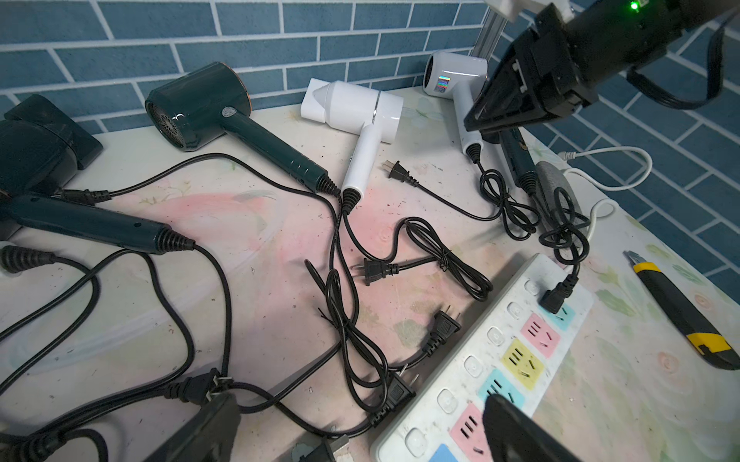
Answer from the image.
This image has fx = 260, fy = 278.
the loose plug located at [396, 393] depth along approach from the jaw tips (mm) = 89
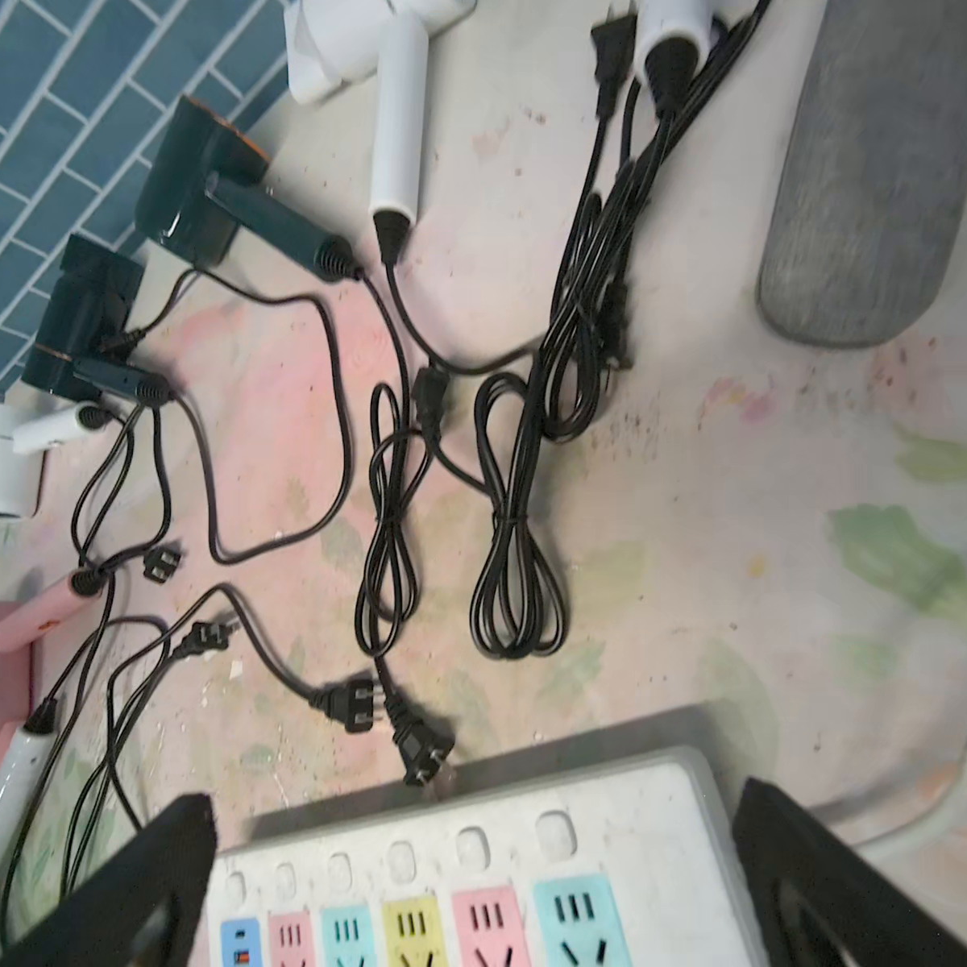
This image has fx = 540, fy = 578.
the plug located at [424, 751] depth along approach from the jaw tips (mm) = 132
